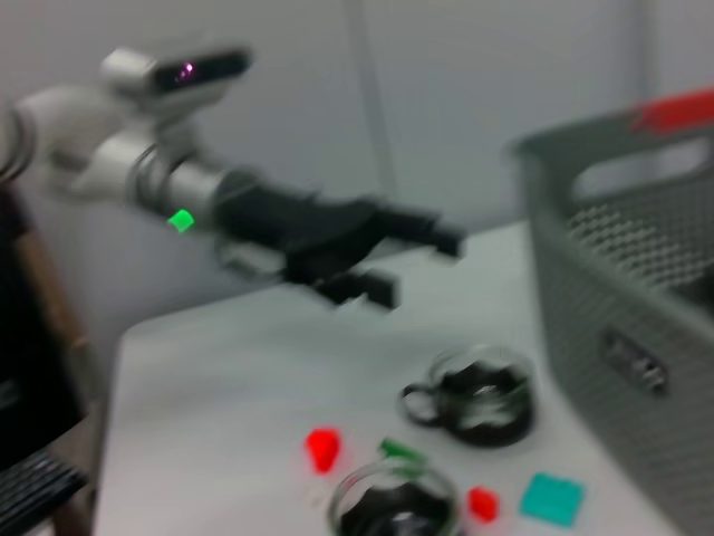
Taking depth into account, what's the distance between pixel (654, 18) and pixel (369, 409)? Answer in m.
0.515 m
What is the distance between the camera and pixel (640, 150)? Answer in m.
0.530 m
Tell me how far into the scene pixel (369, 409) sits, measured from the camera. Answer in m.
0.549 m
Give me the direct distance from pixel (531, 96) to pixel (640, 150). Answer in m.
0.296 m
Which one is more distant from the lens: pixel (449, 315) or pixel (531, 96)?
pixel (531, 96)
